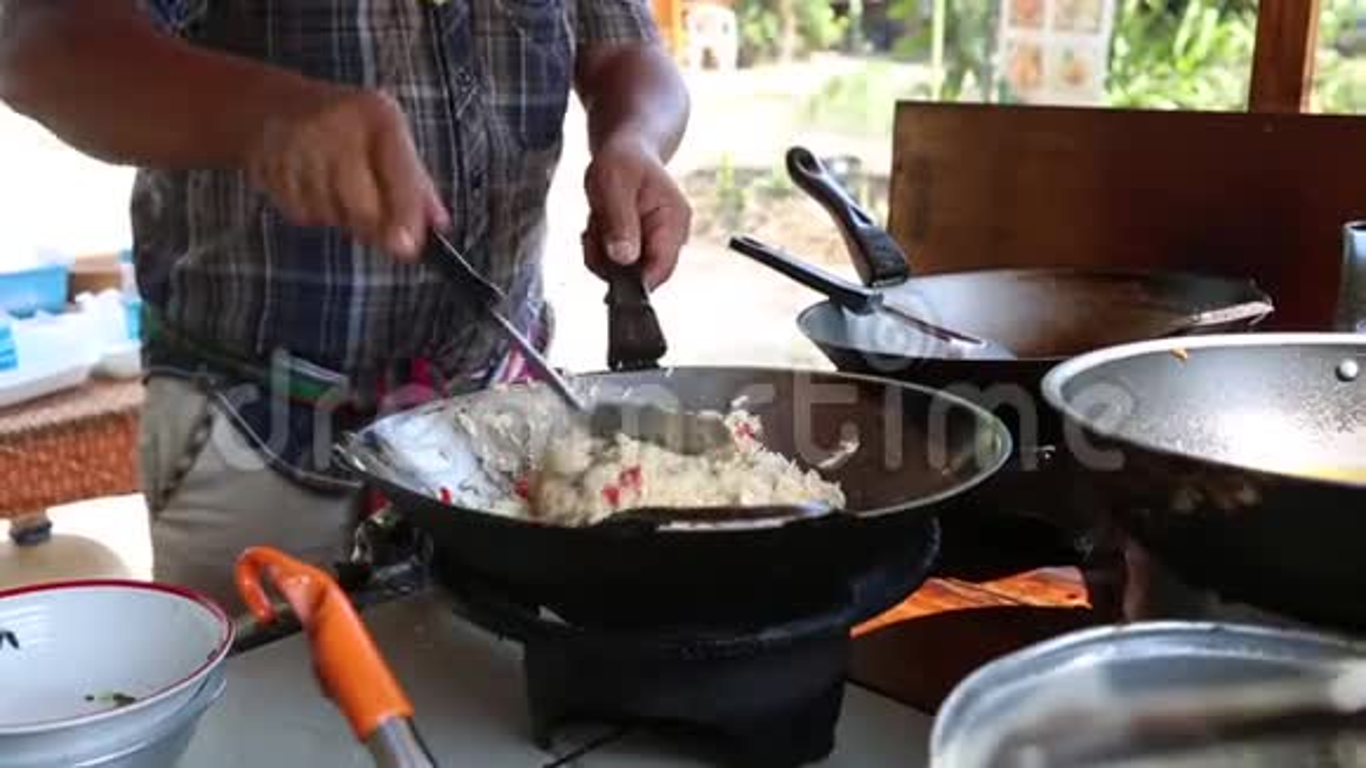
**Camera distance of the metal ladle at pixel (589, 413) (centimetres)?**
About 120.2 cm

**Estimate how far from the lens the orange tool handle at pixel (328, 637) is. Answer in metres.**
About 0.916 m

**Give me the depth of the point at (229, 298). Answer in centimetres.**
About 142.2 cm

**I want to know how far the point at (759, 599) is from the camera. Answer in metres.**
About 1.000 m

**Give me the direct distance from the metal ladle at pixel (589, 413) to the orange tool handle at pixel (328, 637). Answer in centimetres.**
About 32.0 cm

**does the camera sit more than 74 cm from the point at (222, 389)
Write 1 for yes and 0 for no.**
1

